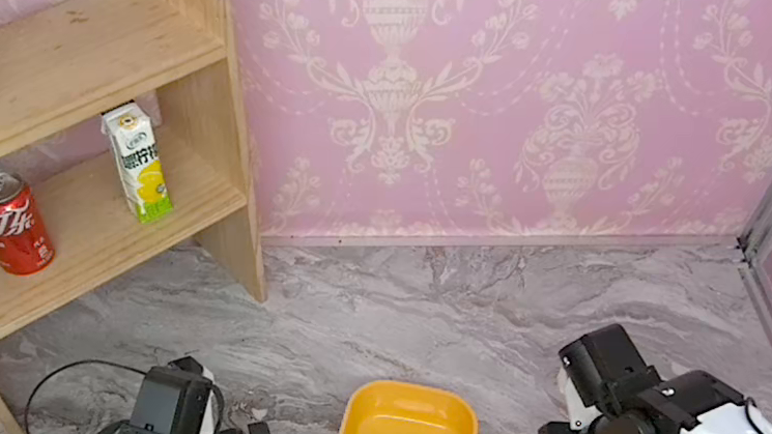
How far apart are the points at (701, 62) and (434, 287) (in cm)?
47.1
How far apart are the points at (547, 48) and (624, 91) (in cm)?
13.6
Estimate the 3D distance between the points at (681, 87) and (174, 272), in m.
0.779
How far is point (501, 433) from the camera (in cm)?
101.5
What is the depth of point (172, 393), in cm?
65.4
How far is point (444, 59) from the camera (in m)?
1.015
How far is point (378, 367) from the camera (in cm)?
107.8
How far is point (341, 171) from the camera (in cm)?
115.6
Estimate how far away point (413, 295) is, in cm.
116.1
